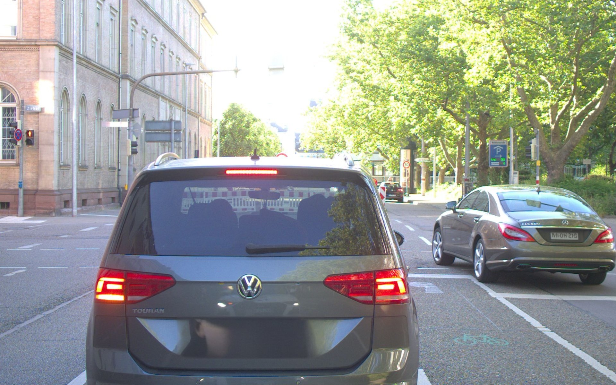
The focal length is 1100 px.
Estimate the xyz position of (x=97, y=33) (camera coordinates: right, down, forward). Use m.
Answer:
(-8.25, -6.09, 43.44)

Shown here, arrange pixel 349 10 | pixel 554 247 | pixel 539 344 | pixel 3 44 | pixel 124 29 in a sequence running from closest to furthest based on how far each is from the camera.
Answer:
pixel 539 344 → pixel 554 247 → pixel 3 44 → pixel 124 29 → pixel 349 10

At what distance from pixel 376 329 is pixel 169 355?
1.01m

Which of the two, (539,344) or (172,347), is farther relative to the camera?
(539,344)

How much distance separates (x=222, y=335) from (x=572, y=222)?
10261mm

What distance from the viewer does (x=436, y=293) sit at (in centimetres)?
1452

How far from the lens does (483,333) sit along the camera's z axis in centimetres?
1087

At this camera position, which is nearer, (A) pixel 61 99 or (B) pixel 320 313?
(B) pixel 320 313

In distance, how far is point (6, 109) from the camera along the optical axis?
140 feet

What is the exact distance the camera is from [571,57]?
134ft

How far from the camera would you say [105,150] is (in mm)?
44962

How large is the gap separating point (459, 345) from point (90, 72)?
33874 millimetres

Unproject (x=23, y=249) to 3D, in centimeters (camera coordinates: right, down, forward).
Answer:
(-574, 124, 2236)

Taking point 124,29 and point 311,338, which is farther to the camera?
point 124,29

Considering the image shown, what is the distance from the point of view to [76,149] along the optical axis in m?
40.4

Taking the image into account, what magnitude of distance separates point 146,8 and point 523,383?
153 ft

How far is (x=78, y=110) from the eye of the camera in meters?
40.4

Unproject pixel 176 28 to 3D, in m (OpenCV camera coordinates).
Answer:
(-7.45, -9.17, 63.46)

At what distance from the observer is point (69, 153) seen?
38.8 meters

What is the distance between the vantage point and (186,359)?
5309 millimetres

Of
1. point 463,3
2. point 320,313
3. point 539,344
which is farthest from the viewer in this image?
point 463,3

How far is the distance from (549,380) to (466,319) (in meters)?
3.52

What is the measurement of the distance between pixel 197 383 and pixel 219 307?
1.23ft
